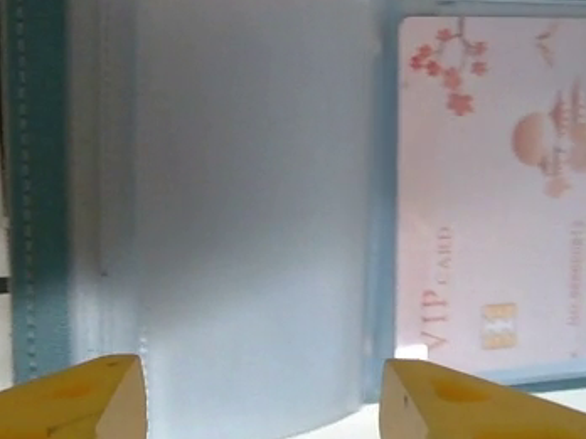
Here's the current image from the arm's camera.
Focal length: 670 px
1. how far is the VIP card off the gripper centerline, left or right (m)?
0.058 m right.
2. What's the distance from my viewpoint to the VIP card (m)?
0.160 m.
